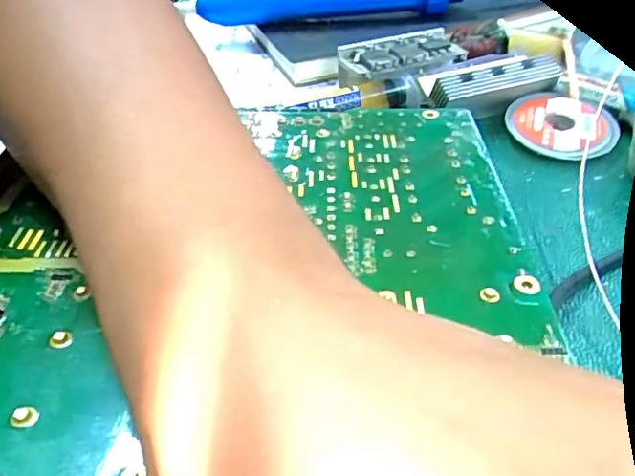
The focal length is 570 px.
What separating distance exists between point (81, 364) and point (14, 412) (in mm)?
18

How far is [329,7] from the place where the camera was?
1.236 feet

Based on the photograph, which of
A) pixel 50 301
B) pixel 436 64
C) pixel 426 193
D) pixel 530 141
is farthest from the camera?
pixel 436 64

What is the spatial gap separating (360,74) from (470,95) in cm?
6.2

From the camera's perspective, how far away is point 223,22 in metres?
0.39

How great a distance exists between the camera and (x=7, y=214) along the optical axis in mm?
195

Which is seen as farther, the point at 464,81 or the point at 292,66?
the point at 292,66

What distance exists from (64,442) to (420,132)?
0.18 meters

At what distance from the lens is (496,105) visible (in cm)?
30.5

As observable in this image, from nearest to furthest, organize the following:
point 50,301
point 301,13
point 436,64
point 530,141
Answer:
1. point 50,301
2. point 530,141
3. point 436,64
4. point 301,13

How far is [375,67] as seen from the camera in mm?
318

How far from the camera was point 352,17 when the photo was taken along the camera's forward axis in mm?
390

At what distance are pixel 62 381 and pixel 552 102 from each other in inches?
10.68

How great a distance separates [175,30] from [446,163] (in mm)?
110

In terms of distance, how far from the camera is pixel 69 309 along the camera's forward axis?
16.1 cm

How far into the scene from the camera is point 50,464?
12.4cm

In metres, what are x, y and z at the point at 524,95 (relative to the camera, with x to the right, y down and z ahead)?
(0.112, -0.077, 0.309)

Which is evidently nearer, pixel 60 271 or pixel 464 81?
pixel 60 271

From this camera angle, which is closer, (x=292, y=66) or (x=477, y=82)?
(x=477, y=82)

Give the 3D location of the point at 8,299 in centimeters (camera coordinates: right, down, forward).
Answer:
(-8.9, 1.8, 16.3)

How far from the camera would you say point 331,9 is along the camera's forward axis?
0.38 meters

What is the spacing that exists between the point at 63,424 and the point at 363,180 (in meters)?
0.13

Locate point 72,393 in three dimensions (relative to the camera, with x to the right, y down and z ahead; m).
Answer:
(-0.060, 0.038, 0.138)
